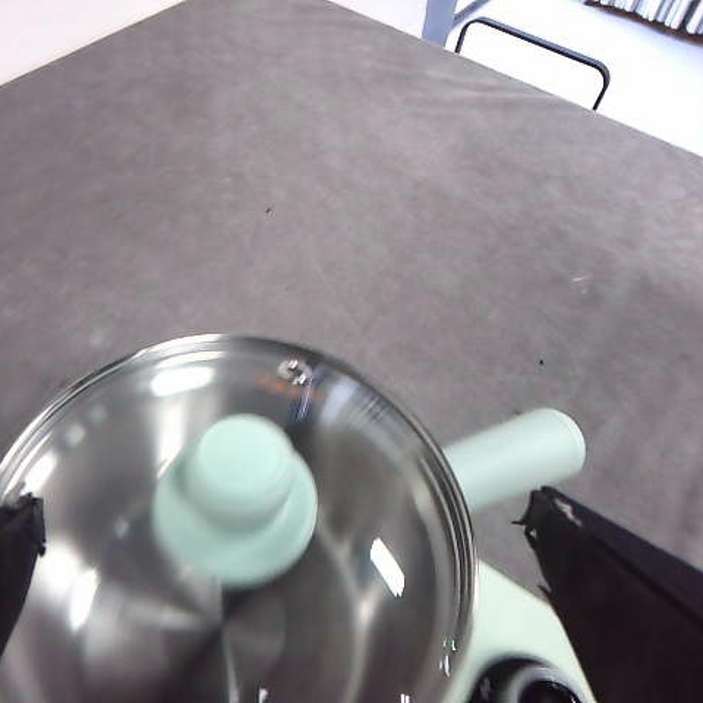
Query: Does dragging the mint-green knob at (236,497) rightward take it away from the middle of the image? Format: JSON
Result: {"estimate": "no"}
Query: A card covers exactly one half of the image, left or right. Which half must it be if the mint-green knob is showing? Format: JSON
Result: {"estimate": "right"}
